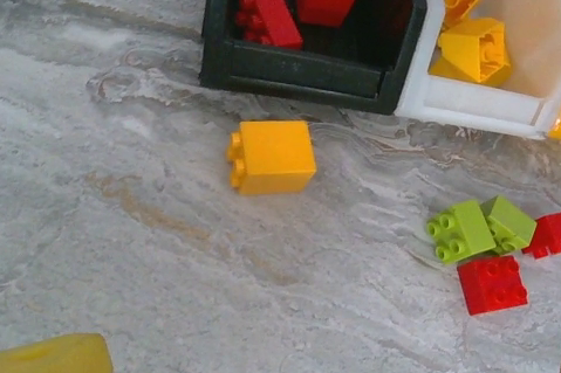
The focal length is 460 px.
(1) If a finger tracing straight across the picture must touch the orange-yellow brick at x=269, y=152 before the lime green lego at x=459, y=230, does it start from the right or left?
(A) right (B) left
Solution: (B)
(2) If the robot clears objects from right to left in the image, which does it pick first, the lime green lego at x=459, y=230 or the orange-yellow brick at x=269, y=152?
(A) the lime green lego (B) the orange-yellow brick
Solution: (A)
